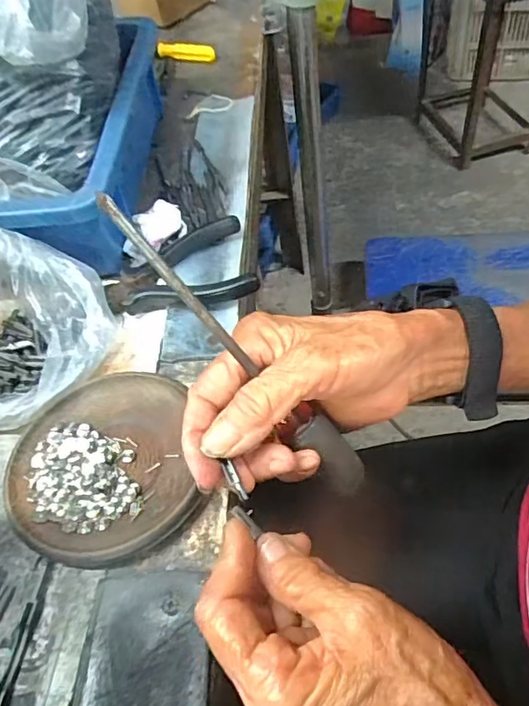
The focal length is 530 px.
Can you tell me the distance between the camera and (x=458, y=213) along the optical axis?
140.7 centimetres

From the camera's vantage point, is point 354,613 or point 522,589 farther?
point 522,589

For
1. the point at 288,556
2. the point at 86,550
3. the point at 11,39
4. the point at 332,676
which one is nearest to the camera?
the point at 332,676

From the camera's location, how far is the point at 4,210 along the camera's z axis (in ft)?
1.217

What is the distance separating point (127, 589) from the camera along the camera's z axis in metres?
0.262

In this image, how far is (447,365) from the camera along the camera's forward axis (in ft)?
0.842

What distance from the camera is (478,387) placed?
0.860 ft

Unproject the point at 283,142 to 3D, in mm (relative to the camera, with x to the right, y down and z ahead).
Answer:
(49, -410, 1073)

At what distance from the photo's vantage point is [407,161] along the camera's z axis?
5.136 feet

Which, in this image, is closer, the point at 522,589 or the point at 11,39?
the point at 522,589

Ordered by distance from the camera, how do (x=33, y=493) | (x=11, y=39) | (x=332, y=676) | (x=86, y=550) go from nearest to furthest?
(x=332, y=676) < (x=86, y=550) < (x=33, y=493) < (x=11, y=39)

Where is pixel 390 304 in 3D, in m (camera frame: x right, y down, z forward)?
(0.076, -0.027, 0.303)

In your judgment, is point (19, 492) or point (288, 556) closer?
point (288, 556)

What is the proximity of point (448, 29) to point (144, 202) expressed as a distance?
1802 millimetres

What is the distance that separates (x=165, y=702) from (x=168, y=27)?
74.1 centimetres

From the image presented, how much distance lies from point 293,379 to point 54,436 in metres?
0.175

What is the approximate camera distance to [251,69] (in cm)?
60.7

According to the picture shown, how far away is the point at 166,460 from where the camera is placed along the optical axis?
311 millimetres

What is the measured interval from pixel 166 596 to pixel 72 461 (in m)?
0.100

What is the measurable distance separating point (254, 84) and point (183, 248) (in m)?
0.271

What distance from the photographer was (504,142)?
58.37 inches

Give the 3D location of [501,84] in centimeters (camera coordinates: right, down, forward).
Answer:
(81.3, -89.9, 174.8)

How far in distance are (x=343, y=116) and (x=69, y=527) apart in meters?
1.679
